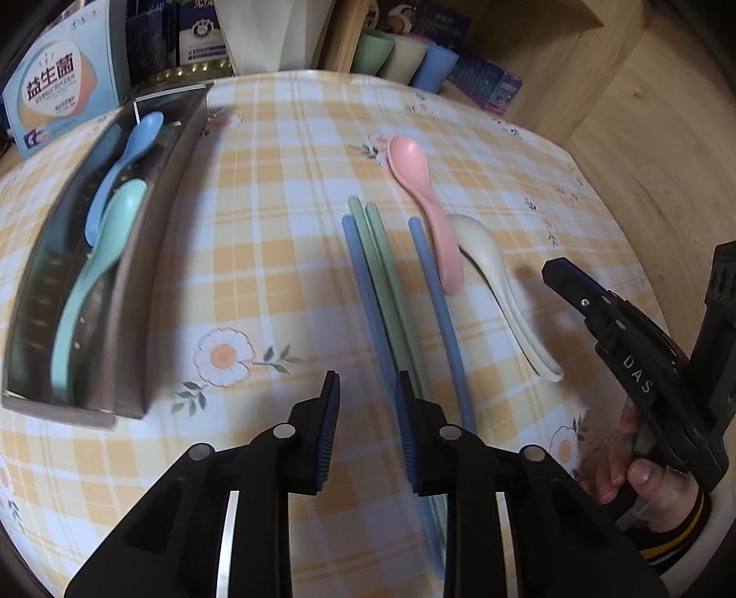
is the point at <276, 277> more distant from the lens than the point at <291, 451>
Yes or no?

yes

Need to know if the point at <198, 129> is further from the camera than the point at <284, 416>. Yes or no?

yes

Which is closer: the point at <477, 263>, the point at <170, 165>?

point at <170, 165>

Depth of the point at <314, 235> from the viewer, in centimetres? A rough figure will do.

17

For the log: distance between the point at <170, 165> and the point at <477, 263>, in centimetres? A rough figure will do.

22

